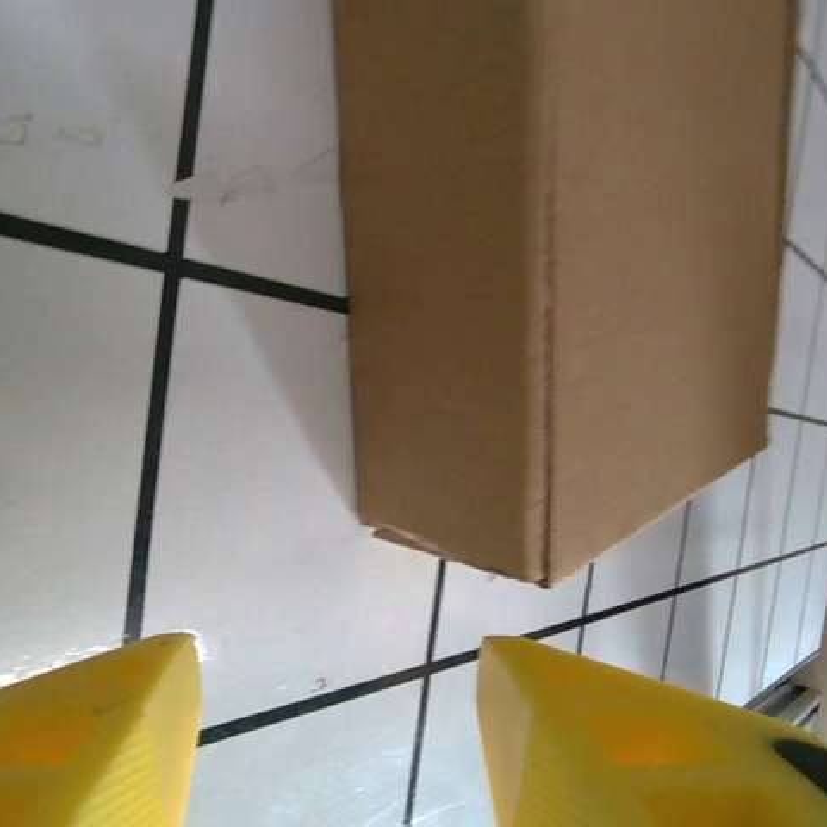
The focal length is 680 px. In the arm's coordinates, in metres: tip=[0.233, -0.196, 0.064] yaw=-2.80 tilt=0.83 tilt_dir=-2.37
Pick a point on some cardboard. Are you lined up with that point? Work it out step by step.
Cardboard: pixel (562, 164)
Where the gripper would land if lowered straight down: (134, 562)
Error right in the image ≈ 0.058 m
Error up in the image ≈ 0.075 m
Image right, in the arm's axes = (cos(yaw), sin(yaw)) = (cos(-2.80), sin(-2.80)) = (-0.942, -0.335)
Image up, in the arm's axes = (-sin(yaw), cos(yaw)) = (0.335, -0.942)
Move = error right × image right + error up × image up = 0.058 × (-0.942, -0.335) + 0.075 × (0.335, -0.942) = (-0.030, -0.090) m
Goal = tip + move = (0.233, -0.196) + (-0.030, -0.090) = (0.203, -0.286) m
Length of the move = √((-0.030)² + (-0.090)²) = 0.095 m
Lined up (within 0.02 m)? 0.095 ≥ 0.02, so no
